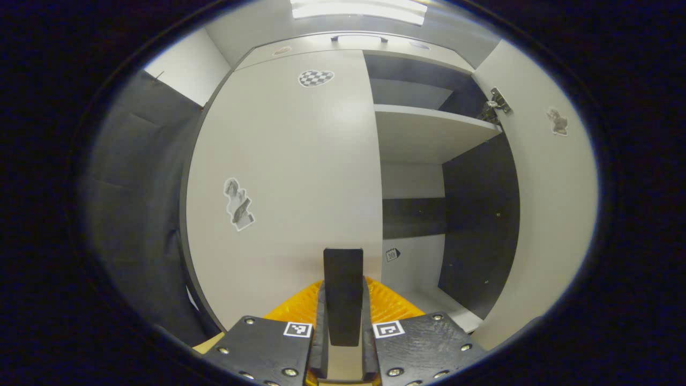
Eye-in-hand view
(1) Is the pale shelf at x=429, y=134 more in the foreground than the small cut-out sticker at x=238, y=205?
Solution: no
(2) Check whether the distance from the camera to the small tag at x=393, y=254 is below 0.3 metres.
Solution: no
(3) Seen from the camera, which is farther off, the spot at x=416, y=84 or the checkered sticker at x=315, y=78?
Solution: The spot at x=416, y=84, I'd say.
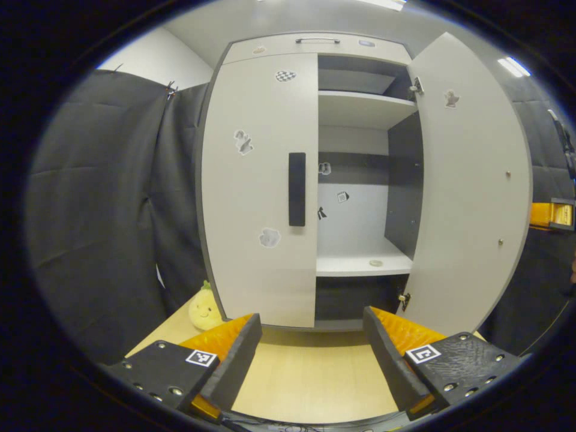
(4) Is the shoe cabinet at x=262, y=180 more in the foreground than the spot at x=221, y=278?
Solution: yes
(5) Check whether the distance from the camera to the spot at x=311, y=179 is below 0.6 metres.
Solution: yes
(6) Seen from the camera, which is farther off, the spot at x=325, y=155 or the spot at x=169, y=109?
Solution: The spot at x=169, y=109, I'd say.
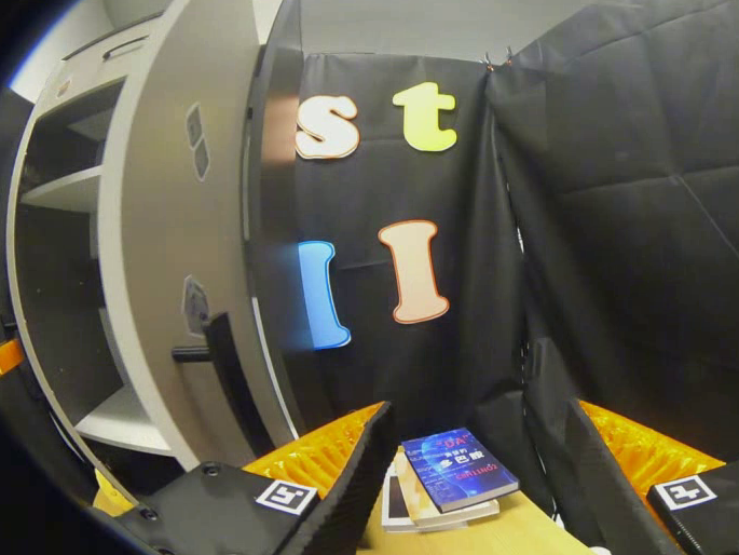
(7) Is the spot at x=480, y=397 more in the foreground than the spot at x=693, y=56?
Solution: no
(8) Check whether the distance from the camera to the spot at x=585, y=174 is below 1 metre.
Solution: yes
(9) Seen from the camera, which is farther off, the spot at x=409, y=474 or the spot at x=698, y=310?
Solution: The spot at x=409, y=474, I'd say.
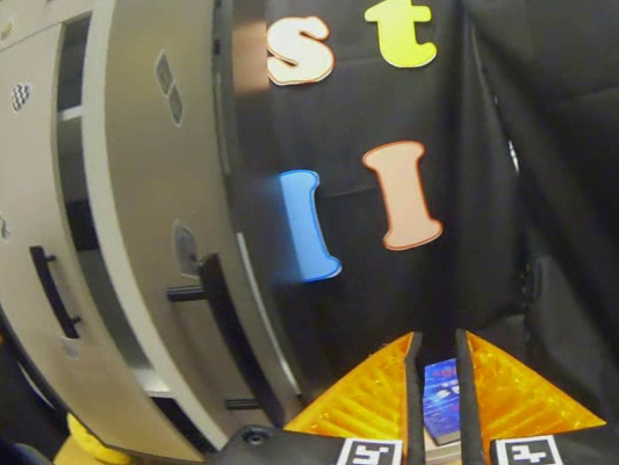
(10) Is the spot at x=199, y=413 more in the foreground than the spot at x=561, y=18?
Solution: yes
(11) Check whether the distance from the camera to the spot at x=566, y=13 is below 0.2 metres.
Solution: no
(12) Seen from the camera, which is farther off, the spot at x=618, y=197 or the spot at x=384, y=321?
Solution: The spot at x=384, y=321, I'd say.
